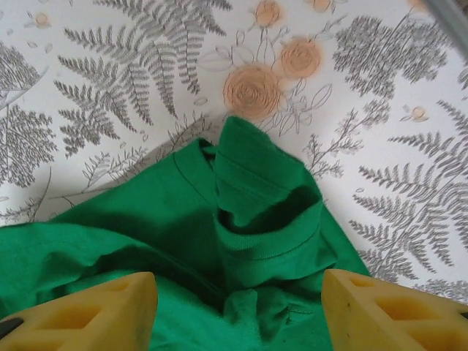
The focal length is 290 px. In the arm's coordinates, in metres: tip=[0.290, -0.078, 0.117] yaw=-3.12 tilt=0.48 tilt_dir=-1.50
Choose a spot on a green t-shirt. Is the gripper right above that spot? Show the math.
Green t-shirt: at (235, 232)
Where the gripper would land: (241, 246)
Offset right in the picture ~ -0.003 m
Offset up in the picture ~ 0.007 m
Picture right, in the arm's axes = (cos(yaw), sin(yaw)) = (cos(-3.12), sin(-3.12)) = (-1.000, -0.022)
Picture up, in the arm's axes = (-sin(yaw), cos(yaw)) = (0.022, -1.000)
Move = offset right * picture right + offset up * picture up = -0.003 * (-1.000, -0.022) + 0.007 * (0.022, -1.000) = (0.003, -0.007) m
Goal = tip + move = (0.290, -0.078) + (0.003, -0.007) = (0.293, -0.085) m
Distance to move = sqrt(0.003**2 + (-0.007)**2) = 0.008 m
Lined up (within 0.02 m)? 0.008 < 0.02, so yes
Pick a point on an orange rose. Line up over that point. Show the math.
Orange rose: at (252, 93)
Where the gripper would land: (241, 246)
Offset right in the picture ~ 0.009 m
Offset up in the picture ~ 0.097 m
Picture right, in the arm's axes = (cos(yaw), sin(yaw)) = (cos(-3.12), sin(-3.12)) = (-1.000, -0.022)
Picture up, in the arm's axes = (-sin(yaw), cos(yaw)) = (0.022, -1.000)
Move = offset right * picture right + offset up * picture up = 0.009 * (-1.000, -0.022) + 0.097 * (0.022, -1.000) = (-0.007, -0.097) m
Goal = tip + move = (0.290, -0.078) + (-0.007, -0.097) = (0.283, -0.175) m
Distance to move = sqrt((-0.007)**2 + (-0.097)**2) = 0.097 m
Lined up before moving (within 0.02 m)? 0.097 >= 0.02, so no
